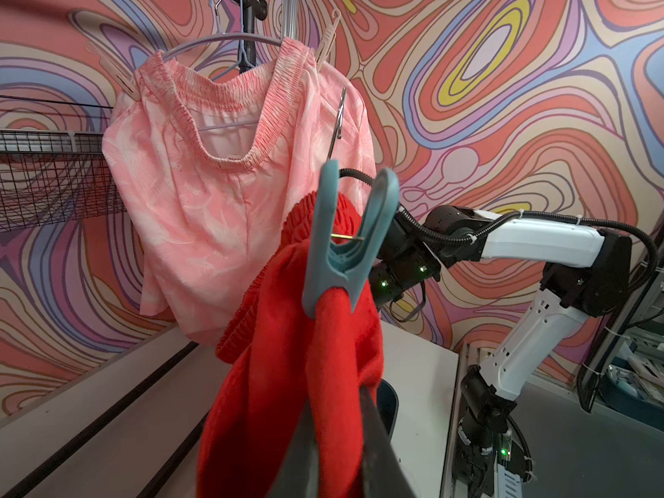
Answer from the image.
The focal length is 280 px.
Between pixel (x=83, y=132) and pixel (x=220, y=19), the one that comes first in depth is pixel (x=83, y=132).
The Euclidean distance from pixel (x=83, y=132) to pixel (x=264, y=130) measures 336mm.
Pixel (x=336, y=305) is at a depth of 87mm.
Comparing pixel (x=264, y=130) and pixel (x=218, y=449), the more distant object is pixel (x=264, y=130).
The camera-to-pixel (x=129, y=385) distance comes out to 598mm.
